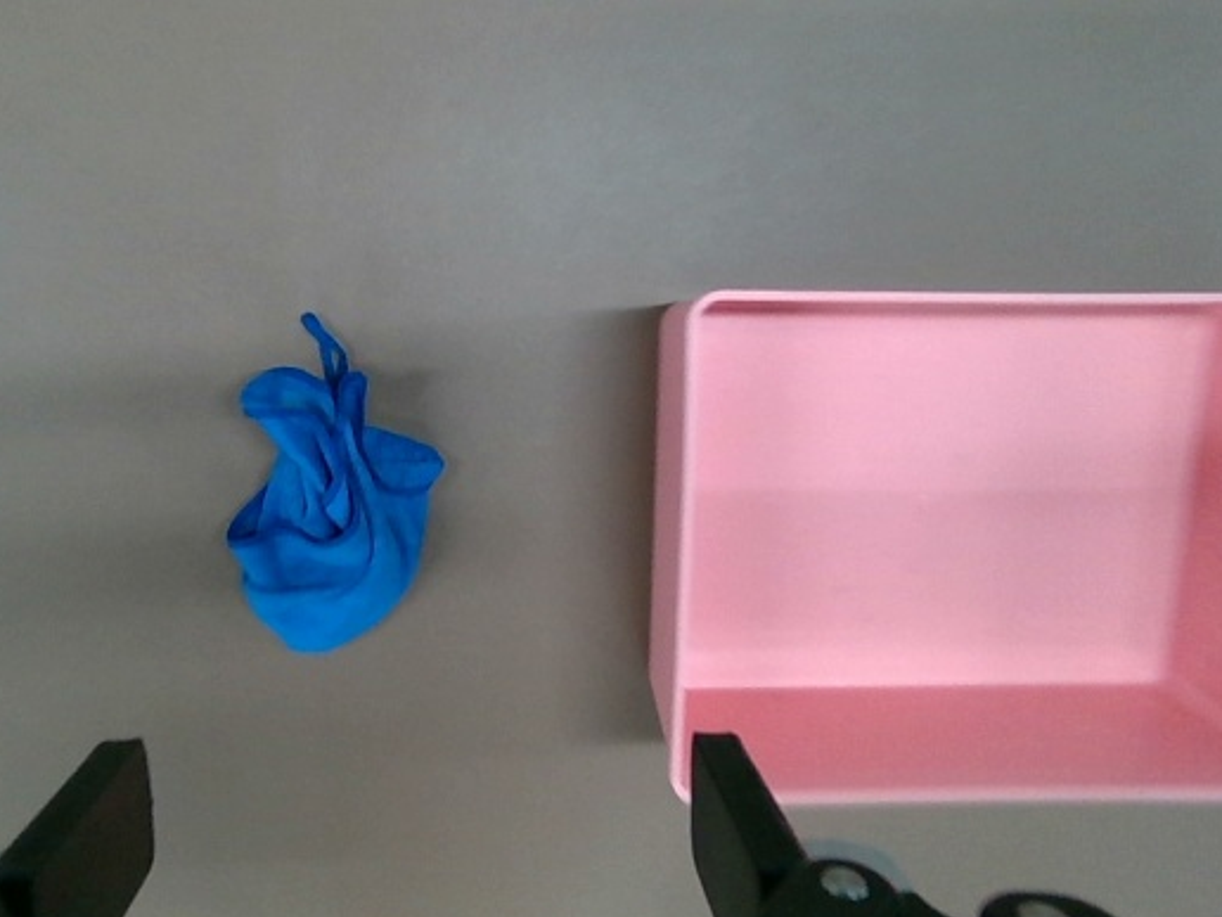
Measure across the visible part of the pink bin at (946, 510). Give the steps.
True span: about 25.7 cm
Edges: (942, 295), (942, 799)
Apparent span = 799 - 295 = 504 px
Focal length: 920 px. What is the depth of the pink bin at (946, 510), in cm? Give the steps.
Distance from the camera = focal length * true span / apparent span = 920 * 25.7 / 504 = 46.9 cm
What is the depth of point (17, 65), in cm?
46.0
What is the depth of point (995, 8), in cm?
46.3
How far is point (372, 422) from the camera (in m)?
0.497
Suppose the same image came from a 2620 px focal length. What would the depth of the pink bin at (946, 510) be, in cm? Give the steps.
Distance from the camera = focal length * true span / apparent span = 2620 * 25.7 / 504 = 133.6 cm
